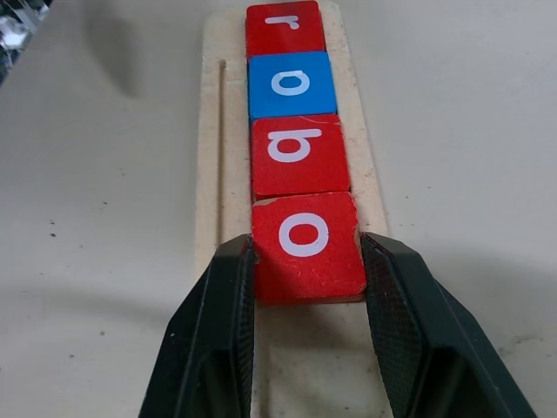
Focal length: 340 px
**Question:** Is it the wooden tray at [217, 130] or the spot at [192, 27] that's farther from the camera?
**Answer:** the spot at [192, 27]

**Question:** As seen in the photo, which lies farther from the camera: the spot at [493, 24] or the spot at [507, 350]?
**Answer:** the spot at [493, 24]

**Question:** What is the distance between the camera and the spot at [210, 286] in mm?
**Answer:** about 70 mm

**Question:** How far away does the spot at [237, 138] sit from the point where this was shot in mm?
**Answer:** about 123 mm

